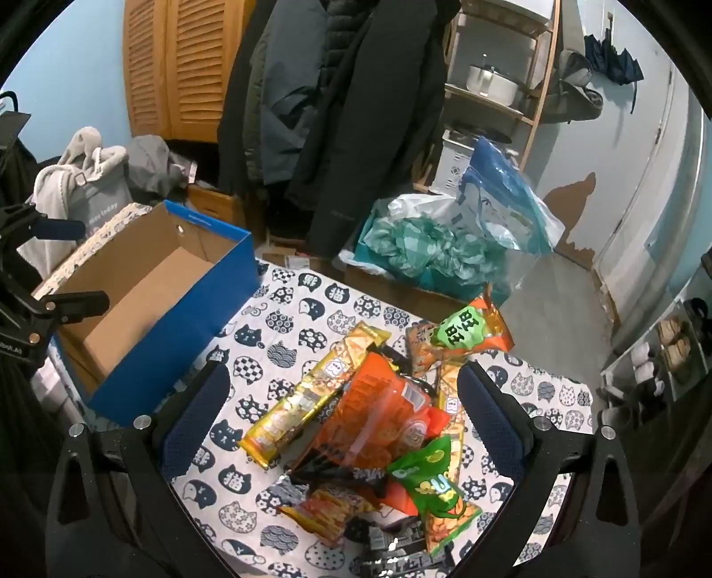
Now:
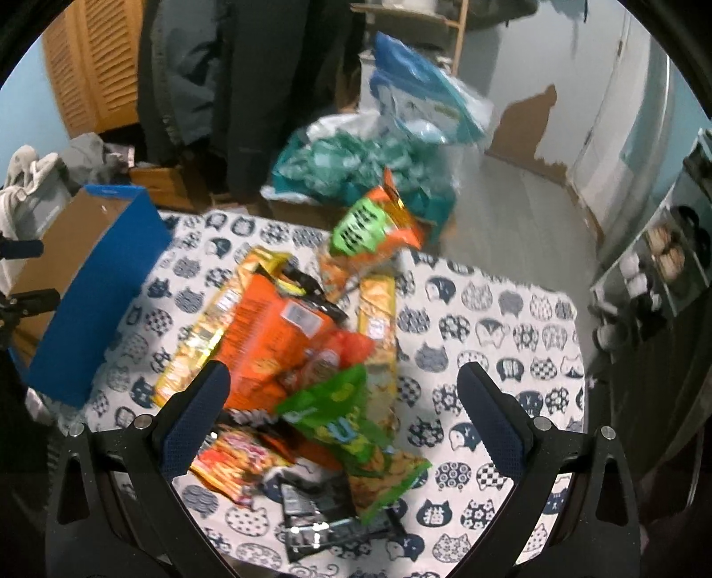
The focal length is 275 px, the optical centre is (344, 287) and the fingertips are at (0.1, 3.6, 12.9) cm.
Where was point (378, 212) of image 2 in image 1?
[480, 320]
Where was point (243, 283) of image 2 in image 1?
[351, 355]
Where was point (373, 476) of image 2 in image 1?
[454, 517]
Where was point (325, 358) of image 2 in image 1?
[417, 427]
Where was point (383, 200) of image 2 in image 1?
[482, 308]
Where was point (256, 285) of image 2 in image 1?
[372, 362]
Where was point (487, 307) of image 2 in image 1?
[528, 393]
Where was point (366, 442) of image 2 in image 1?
[454, 493]
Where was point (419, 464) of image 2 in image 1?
[477, 510]
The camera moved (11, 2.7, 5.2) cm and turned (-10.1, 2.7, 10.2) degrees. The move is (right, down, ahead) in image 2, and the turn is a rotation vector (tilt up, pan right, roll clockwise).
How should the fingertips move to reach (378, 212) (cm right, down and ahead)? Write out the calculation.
Same point in image 1: (480, 320)
Lens distortion: too large to triangulate
Depth ≈ 24.2 cm
Right of the camera ≈ 3.0 cm
Down from the camera ≈ -6.8 cm
Offset = (right, down, depth) - fingertips = (3.0, -6.8, 24.2) - (0.1, 3.6, 12.9) = (2.9, -10.4, 11.3) cm
Would the fingertips close on that exact spot? no
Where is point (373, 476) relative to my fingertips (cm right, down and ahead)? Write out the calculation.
Same point in image 1: (454, 517)
Lens distortion: too large to triangulate
Depth ≈ 17.0 cm
Right of the camera ≈ 2.2 cm
Down from the camera ≈ 14.1 cm
Offset = (right, down, depth) - fingertips = (2.2, 14.1, 17.0) - (0.1, 3.6, 12.9) = (2.1, 10.5, 4.1) cm
Would the fingertips close on that exact spot? no
